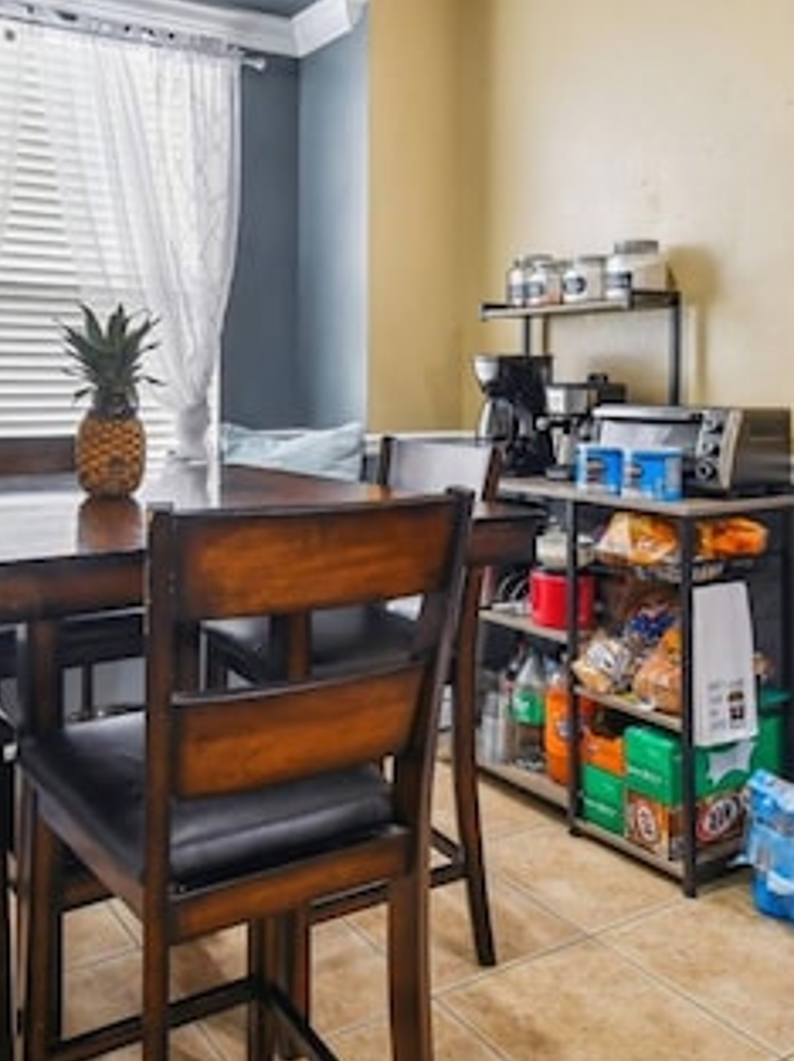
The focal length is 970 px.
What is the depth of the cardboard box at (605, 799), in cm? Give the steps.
Opposite edges: (584, 765), (621, 835)
Actual span ≈ 20.2 cm
Span in pixels = √((621 − 584)² + (835 − 765)²) = 79 px
Distance from the camera = focal length × actual span ÷ span in pixels = 970 × 20.2 ÷ 79 = 248.0 cm
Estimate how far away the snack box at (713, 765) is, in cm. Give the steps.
Opposite edges: (625, 768), (782, 750)
Actual span ≈ 37.8 cm
Span in pixels = √((782 − 625)² + (768 − 750)²) = 158 px
Distance from the camera = focal length × actual span ÷ span in pixels = 970 × 37.8 ÷ 158 = 232.1 cm
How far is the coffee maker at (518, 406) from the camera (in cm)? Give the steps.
Opposite edges: (513, 353), (515, 475)
Actual span ≈ 36.7 cm
Span in pixels = √((515 − 513)² + (475 − 353)²) = 122 px
Distance from the camera = focal length × actual span ÷ span in pixels = 970 × 36.7 ÷ 122 = 291.8 cm
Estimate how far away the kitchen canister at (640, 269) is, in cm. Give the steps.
Opposite edges: (604, 269), (668, 269)
Actual span ≈ 18.2 cm
Span in pixels = 668 − 604 = 64 px
Distance from the camera = focal length × actual span ÷ span in pixels = 970 × 18.2 ÷ 64 = 275.8 cm
